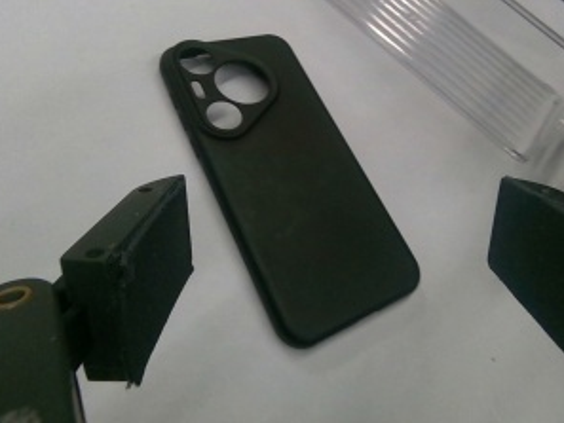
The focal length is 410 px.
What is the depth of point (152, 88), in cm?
21.2
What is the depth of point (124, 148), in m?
0.192
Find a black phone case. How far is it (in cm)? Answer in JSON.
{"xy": [333, 266], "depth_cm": 18.6}
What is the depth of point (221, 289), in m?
0.176
